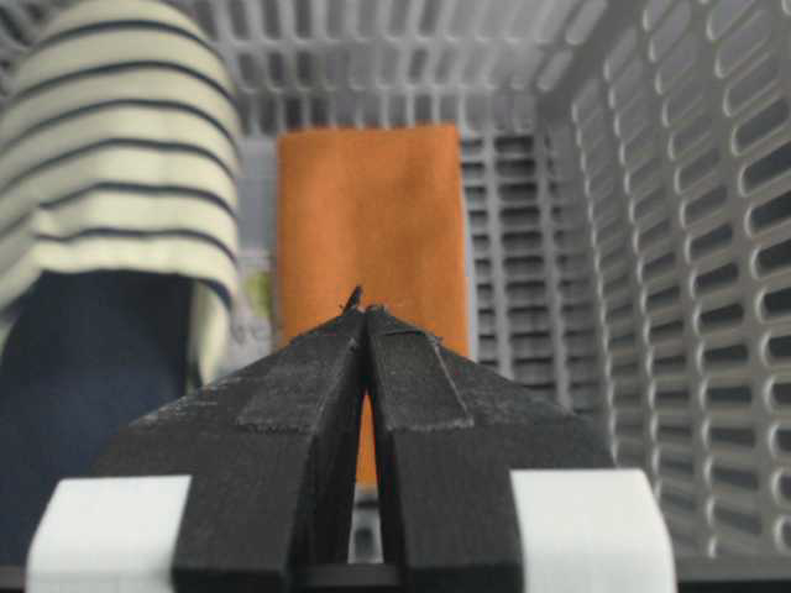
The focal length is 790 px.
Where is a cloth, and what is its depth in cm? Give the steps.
Pixel: (370, 210)
Endpoints: (277, 245), (463, 239)
Apparent size = √((463 − 277)² + (245 − 239)²) = 186 px
Physical size ≈ 8.0 cm
Depth = focal length × physical size / apparent size = 790 × 8.0 / 186 = 34.0 cm
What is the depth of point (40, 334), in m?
0.289
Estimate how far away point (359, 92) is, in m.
0.422
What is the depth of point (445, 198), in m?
0.333
